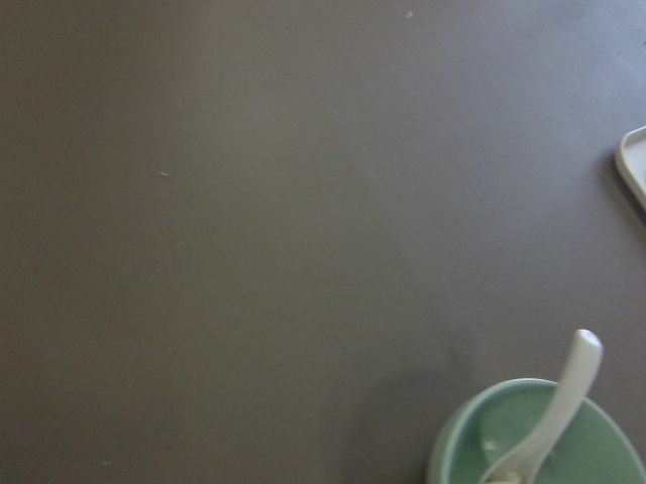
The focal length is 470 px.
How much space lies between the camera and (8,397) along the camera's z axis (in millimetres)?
246

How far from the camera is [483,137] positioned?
0.398 m

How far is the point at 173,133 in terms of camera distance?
32.3cm

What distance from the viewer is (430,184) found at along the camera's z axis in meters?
0.366

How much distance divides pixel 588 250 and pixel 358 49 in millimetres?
253

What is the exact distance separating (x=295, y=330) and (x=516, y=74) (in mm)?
321

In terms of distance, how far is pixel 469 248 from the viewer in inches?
13.99

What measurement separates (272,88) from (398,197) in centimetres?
12.7

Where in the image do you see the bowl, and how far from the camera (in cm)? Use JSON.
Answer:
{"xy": [469, 439], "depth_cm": 28.2}

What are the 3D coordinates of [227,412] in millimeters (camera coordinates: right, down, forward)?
(-55, 97, 272)

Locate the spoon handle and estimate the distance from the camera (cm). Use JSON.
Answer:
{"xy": [564, 398], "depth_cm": 27.7}

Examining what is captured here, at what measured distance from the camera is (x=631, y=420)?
1.119 ft

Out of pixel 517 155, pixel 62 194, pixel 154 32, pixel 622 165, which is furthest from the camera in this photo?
pixel 622 165

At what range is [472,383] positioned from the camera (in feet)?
1.044

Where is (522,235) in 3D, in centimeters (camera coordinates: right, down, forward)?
(15.8, -0.7, 37.3)

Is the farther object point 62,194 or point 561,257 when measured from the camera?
point 561,257

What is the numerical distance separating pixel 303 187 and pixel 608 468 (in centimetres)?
26.2

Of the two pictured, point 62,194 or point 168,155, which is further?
point 168,155

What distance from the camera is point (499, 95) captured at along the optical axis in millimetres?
420
